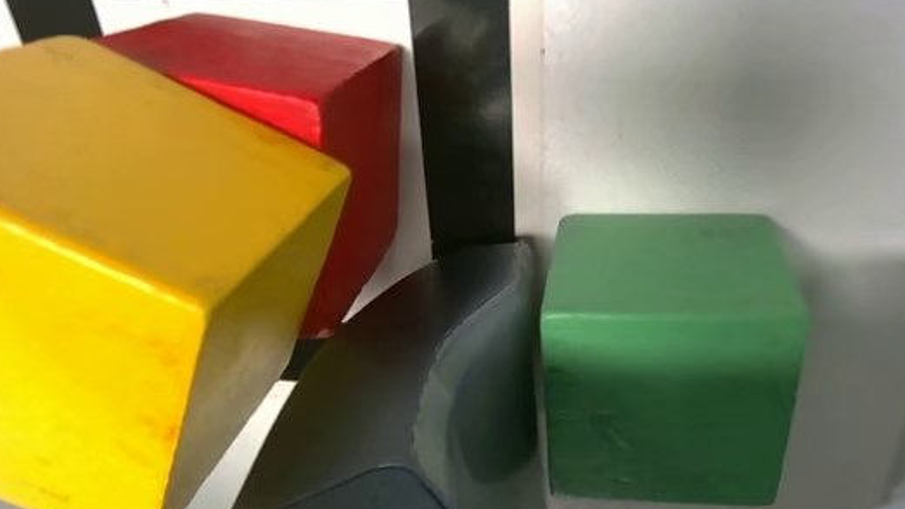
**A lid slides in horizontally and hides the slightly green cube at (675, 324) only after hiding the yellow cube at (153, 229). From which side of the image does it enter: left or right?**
left

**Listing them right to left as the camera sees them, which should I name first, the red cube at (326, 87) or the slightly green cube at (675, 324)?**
the slightly green cube

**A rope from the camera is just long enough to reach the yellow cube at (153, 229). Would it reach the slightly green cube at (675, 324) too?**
no

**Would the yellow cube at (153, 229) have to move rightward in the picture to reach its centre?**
yes

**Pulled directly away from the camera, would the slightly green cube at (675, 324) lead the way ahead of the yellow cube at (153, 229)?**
yes

